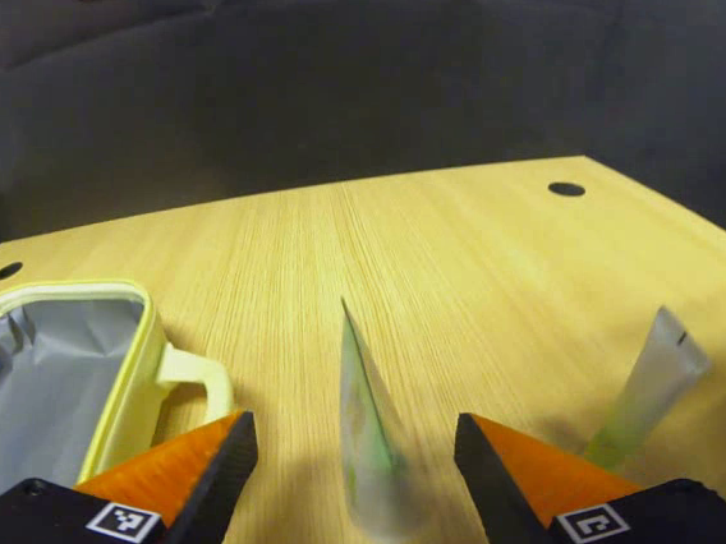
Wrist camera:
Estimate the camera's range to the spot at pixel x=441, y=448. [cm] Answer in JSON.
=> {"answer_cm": 22.2}
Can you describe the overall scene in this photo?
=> A gripper with orange and black fingers is held over a light wooden tabletop with a dark backdrop behind it. A pale yellow container with a grey lining stands open at the left. Two blurry, pale green and whitish objects are in view, one between the fingers and one to the right.
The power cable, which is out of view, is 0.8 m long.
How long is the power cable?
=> The power cable is 0.8 m long.
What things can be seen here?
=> A wooden tabletop, an open yellow container with a handle, two pale greenish objects, two gripper fingers with black-and-white markers, and a dark backdrop.
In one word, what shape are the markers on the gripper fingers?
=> Square
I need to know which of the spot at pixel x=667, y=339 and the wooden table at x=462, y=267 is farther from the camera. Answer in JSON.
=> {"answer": "wooden table at x=462, y=267"}
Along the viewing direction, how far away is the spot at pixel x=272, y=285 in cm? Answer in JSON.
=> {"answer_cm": 40.3}
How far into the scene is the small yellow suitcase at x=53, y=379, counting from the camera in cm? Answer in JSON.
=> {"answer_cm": 27.9}
